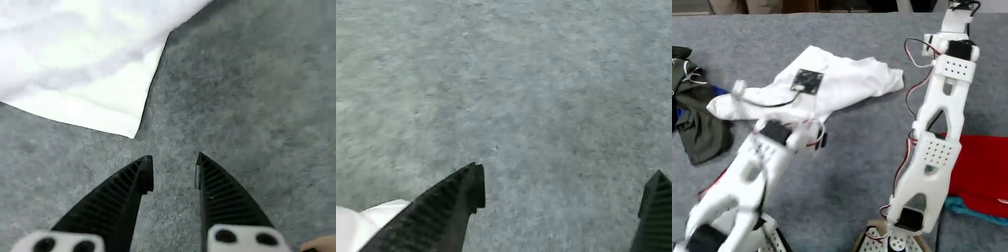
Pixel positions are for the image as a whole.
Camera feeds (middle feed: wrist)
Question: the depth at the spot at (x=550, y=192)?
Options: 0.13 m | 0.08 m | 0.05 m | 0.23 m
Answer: 0.23 m

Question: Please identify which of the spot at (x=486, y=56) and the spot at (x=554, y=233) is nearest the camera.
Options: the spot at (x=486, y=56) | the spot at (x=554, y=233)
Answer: the spot at (x=554, y=233)

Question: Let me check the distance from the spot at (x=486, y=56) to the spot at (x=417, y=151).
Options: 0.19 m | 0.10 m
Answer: 0.10 m

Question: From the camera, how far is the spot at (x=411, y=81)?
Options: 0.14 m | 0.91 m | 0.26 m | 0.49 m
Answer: 0.26 m

